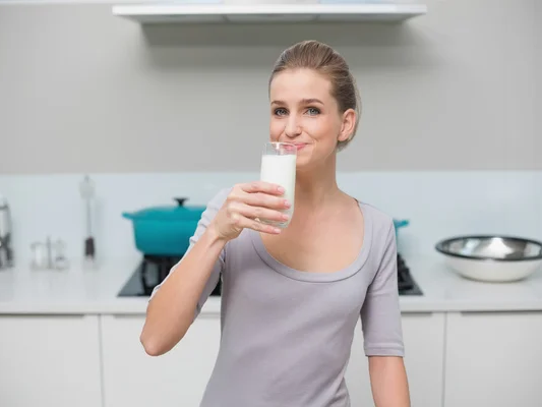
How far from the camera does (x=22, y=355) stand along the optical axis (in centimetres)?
218

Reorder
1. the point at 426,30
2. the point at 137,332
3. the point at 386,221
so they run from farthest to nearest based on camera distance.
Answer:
the point at 426,30, the point at 137,332, the point at 386,221

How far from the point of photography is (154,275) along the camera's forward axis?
7.92ft

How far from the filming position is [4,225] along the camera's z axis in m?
2.61

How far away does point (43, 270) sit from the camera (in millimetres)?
2557

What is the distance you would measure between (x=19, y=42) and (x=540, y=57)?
2.06 metres

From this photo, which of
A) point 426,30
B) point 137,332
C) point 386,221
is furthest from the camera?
point 426,30

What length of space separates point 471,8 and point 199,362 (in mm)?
1694

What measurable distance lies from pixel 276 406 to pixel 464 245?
143cm

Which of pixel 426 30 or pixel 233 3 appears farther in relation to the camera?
pixel 426 30

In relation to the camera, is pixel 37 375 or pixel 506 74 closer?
pixel 37 375

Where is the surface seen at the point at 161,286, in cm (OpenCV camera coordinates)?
(-22, 16, 133)

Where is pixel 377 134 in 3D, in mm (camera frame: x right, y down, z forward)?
(428, -275, 2693)

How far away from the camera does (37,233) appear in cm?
275

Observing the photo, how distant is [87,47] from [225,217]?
1.68m

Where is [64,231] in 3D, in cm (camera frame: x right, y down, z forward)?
(-84, 11, 275)

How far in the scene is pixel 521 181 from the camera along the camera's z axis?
272 centimetres

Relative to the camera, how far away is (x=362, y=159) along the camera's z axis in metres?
2.71

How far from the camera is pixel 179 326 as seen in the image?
1314 mm

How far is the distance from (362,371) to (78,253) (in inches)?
50.6

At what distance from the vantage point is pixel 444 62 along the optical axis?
265 cm

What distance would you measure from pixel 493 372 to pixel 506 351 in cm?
8

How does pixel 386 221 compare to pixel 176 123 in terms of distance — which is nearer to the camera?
pixel 386 221
